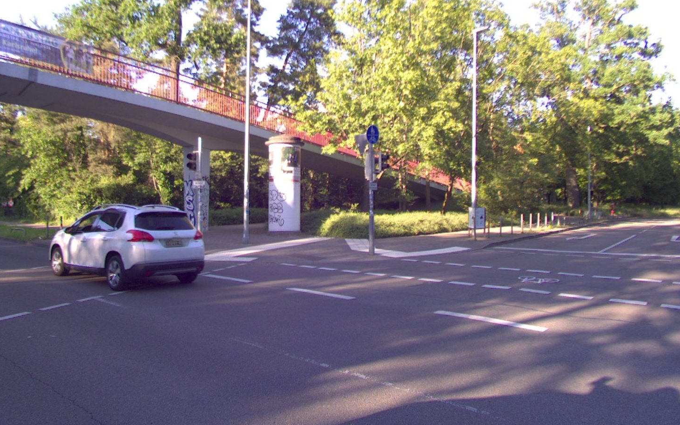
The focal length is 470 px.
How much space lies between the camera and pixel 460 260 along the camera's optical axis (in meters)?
14.0

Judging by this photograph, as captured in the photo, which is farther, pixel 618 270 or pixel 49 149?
pixel 49 149

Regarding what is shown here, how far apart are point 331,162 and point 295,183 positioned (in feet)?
27.9

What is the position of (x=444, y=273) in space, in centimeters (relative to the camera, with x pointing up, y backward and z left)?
(-142, -1172, -250)

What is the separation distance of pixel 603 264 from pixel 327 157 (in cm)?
1590

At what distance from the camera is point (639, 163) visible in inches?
1991

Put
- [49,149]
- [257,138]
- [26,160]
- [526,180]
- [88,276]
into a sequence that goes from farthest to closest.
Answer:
[526,180], [26,160], [49,149], [257,138], [88,276]

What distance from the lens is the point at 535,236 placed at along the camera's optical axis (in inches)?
905

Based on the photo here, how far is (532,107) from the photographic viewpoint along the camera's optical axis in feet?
83.2

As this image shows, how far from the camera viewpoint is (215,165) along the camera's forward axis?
29042 millimetres

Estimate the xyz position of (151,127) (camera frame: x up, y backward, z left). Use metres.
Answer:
(3.47, -18.86, 7.95)

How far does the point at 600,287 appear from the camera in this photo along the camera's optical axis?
969 cm

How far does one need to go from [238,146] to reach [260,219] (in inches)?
245

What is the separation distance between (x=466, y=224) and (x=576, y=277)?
580 inches

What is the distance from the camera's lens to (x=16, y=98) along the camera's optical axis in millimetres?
14795

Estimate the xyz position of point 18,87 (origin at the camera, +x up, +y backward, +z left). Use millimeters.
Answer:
(3919, -14013, 10382)

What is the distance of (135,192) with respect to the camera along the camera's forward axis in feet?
95.8

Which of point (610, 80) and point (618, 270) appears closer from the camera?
point (618, 270)

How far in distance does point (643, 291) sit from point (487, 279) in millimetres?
2700

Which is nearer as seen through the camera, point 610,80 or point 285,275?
point 285,275

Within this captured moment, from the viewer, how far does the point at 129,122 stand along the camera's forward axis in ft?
59.2

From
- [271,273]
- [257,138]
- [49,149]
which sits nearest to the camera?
[271,273]

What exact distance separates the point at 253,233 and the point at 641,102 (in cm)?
3692
